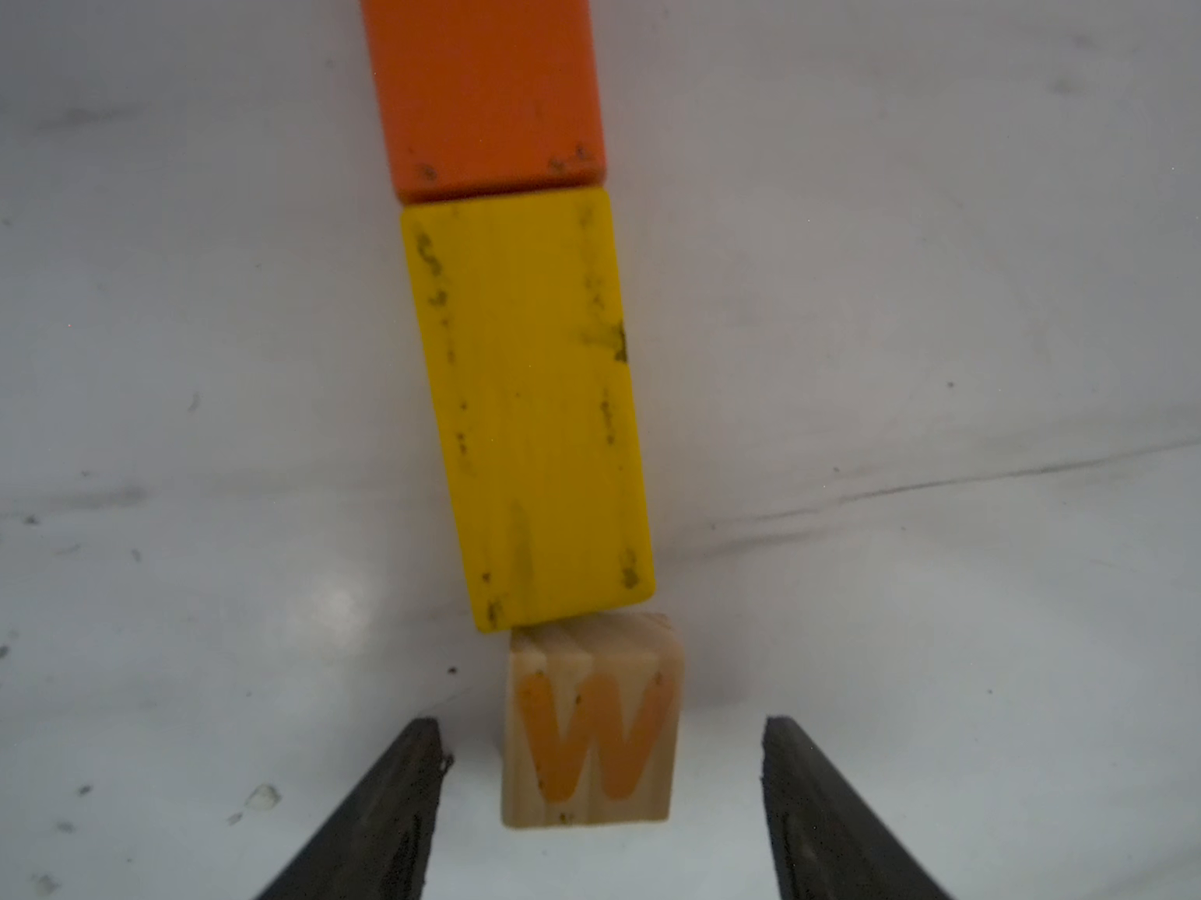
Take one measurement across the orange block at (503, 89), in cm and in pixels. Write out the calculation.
Physical size ≈ 2.8 cm
Endpoints: (378, 103), (597, 80)
Apparent size = √((597 - 378)² + (103 - 80)²) = 220 px
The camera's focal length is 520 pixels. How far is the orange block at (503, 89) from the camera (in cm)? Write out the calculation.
Depth = focal length · physical size / apparent size = 520 · 2.8 / 220 = 6.6 cm
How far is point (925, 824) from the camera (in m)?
0.117
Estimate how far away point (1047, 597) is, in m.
0.112
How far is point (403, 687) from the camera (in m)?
0.094
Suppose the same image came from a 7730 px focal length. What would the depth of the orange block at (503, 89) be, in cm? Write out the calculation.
Depth = focal length · physical size / apparent size = 7730 · 2.8 / 220 = 98.4 cm
